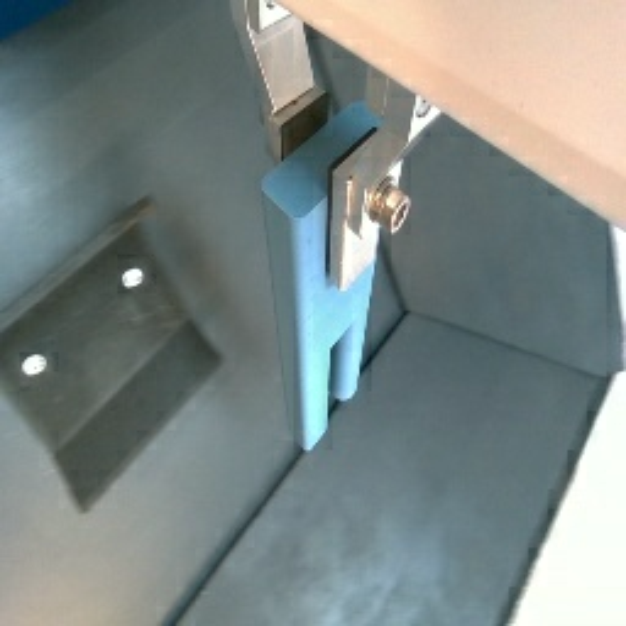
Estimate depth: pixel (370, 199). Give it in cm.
Looks like 11.9cm.
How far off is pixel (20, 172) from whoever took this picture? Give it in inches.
Somewhere near 9.7in.
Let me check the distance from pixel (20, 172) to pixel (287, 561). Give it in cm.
It's about 30.3cm.
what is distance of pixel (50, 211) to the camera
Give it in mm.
Looks like 257mm.
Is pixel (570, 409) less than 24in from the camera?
yes
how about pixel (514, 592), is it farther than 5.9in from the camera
yes
